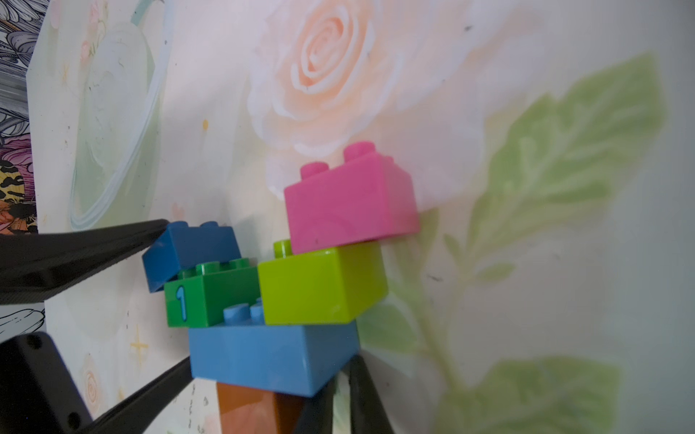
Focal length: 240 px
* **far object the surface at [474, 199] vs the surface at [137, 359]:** The surface at [137, 359].
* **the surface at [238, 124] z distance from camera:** 13 cm.
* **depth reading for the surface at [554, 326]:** 7 cm.
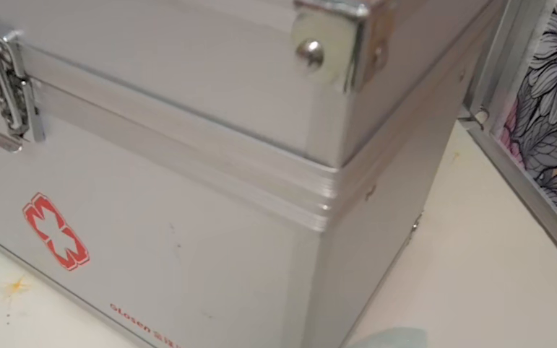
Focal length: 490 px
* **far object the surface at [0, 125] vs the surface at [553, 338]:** The surface at [553, 338].
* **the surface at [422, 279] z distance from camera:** 27 cm.
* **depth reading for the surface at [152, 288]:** 19 cm.
